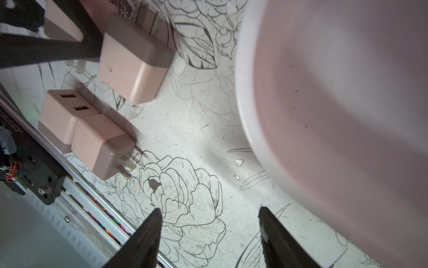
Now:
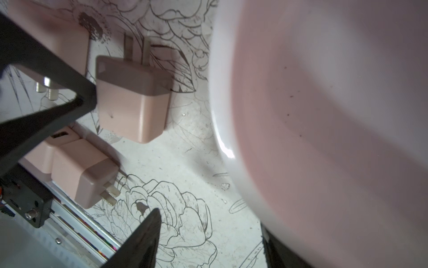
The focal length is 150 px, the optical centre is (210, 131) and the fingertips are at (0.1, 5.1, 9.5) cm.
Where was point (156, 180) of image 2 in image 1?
[170, 156]
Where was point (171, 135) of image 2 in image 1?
[189, 111]
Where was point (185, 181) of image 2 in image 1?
[199, 157]
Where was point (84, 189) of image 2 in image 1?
[104, 159]
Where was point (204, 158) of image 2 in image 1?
[220, 133]
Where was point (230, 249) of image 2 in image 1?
[240, 227]
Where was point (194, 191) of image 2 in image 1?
[208, 167]
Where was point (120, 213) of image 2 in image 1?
[132, 191]
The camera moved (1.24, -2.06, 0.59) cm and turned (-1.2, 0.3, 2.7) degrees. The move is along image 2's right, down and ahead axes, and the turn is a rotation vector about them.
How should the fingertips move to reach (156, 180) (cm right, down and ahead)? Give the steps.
Same point in image 1: (170, 156)
Lens distortion: small
Corrected for the turn = (170, 156) rotated by (1.2, -0.3, -2.7) degrees = (170, 155)
Disparity in y = 155 - 180 = -25 px
Pixels from centre = 155 - 131 = 24 px
Depth = (focal length × move down - pixels from centre × move ahead) / disparity = (150 × (-2.06) - 24 × 0.59) / (-25) = (-309 - 14.16) / (-25) = -323.16 / (-25) = 12.9 cm
Right of the camera ≈ -4.7 cm
Down from the camera ≈ 3.9 cm
From the fingertips = (right, down, depth) - fingertips = (-4.7, 3.9, 12.9) - (0.1, 5.1, 9.5) = (-4.8, -1.2, 3.4) cm
Between the fingers? no
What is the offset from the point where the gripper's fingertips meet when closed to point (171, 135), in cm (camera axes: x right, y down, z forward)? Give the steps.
Same point in image 1: (189, 111)
Lens distortion: small
Corrected for the turn = (189, 111) rotated by (1.2, -0.3, -2.7) degrees = (187, 109)
Disparity in y = 109 - 135 = -26 px
Pixels from centre = 109 - 131 = -22 px
Depth = (focal length × move down - pixels from centre × move ahead) / disparity = (150 × (-2.06) - (-22) × 0.59) / (-26) = (-309 - (-12.98)) / (-26) = -296.02 / (-26) = 11.4 cm
Right of the camera = (x - centre x) × depth / focal length = (171 - 210) × 11.4 / 150 = -3.0 cm
Down from the camera = (y - centre y) × depth / focal length = (135 - 131) × 11.4 / 150 = 0.3 cm
From the fingertips = (right, down, depth) - fingertips = (-3.0, 0.3, 11.4) - (0.1, 5.1, 9.5) = (-3.1, -4.8, 1.9) cm
Between the fingers? no
